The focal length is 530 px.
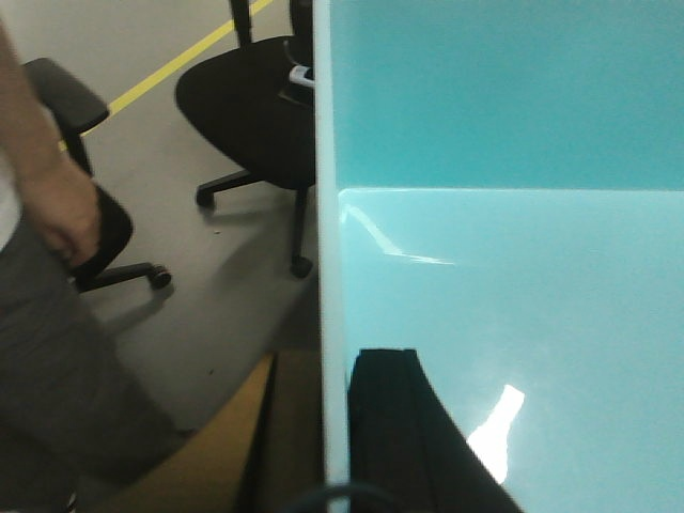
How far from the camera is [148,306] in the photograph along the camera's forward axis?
1.418m

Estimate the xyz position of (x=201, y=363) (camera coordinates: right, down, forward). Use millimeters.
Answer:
(-318, 329, 1317)

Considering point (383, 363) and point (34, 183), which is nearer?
point (383, 363)

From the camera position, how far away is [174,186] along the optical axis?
1705 millimetres

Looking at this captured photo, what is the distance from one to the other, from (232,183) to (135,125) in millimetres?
532

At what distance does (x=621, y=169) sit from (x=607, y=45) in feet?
0.181

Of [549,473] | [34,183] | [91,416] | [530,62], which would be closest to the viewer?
[549,473]

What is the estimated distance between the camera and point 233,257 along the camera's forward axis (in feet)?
5.028

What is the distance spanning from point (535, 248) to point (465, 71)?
0.260 feet

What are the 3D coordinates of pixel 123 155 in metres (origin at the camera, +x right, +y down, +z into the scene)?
(-0.687, -0.253, 1.776)

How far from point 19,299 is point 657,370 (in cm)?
59.8

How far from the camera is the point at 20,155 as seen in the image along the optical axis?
0.554m

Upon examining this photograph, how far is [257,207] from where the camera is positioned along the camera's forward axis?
166.6cm

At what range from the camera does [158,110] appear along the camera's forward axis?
196.1 centimetres

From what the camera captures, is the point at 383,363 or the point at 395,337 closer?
the point at 383,363

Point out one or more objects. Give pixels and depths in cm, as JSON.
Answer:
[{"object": "blue bin", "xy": [502, 268], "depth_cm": 21.7}]

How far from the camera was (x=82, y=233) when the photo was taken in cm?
64.9

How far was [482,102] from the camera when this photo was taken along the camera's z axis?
0.741ft
